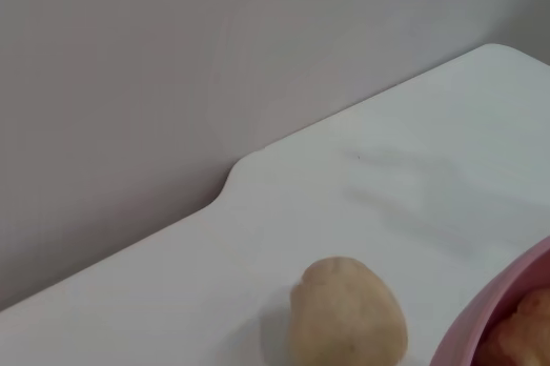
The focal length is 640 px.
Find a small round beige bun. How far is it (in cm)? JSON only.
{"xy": [348, 320], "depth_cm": 29.5}
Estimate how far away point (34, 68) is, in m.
0.289
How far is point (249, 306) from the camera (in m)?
0.352
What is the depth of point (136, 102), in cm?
34.7
